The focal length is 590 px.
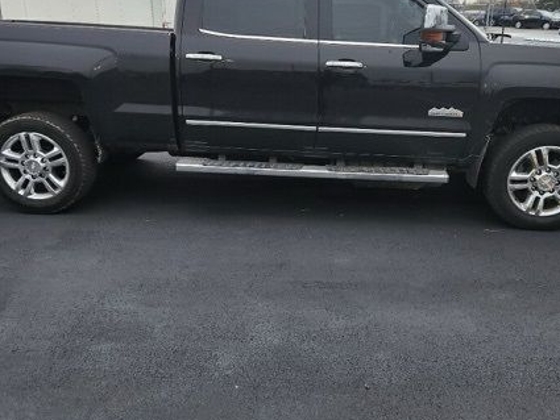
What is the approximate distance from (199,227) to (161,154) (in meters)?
2.55

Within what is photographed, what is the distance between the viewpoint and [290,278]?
394 cm

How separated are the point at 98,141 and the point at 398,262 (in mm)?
2667

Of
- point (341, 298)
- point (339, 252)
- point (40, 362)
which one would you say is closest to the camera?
point (40, 362)

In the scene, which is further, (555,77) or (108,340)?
(555,77)

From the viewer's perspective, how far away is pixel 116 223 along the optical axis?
4884 mm

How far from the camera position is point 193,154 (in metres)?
5.02

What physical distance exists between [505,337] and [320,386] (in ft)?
3.69

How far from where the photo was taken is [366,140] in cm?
470

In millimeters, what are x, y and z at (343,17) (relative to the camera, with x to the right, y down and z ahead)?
(502, -1527, 4570)

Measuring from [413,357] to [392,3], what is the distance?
9.28 ft

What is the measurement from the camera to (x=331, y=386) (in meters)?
2.84

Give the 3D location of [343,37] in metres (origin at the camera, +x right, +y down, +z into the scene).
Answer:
(0.50, -1.36, 4.56)

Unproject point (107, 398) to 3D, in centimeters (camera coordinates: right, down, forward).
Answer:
(-79, 86, 276)

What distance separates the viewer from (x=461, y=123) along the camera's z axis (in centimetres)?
459

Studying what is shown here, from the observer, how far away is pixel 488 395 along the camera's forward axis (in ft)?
9.10

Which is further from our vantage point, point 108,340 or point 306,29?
point 306,29

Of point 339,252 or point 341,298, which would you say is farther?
point 339,252

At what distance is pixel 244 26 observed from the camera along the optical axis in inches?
182

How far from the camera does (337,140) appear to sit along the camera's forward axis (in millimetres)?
4715

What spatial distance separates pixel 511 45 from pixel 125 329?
350cm

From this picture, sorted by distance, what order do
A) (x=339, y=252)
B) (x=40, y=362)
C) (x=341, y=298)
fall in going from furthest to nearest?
(x=339, y=252) > (x=341, y=298) > (x=40, y=362)

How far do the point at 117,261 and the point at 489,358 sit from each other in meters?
2.52
